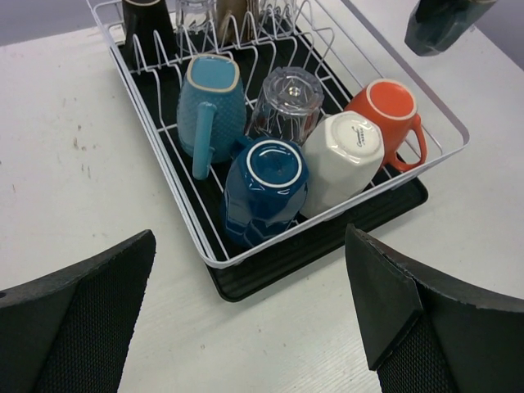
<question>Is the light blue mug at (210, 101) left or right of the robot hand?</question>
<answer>Left, I think.</answer>
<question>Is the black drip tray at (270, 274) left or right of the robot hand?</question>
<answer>Right, I think.</answer>
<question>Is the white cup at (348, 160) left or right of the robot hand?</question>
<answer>Right, I think.</answer>
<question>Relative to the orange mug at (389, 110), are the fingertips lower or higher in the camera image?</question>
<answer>The fingertips are lower in the camera image.</answer>
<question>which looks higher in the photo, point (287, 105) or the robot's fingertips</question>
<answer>Point (287, 105) is higher in the photo.</answer>
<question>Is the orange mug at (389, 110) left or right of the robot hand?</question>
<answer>Right, I think.</answer>
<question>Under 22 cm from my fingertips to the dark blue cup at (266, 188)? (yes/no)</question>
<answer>Yes.</answer>
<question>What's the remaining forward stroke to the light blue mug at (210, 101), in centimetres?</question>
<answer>19.6 cm along the approach axis.</answer>
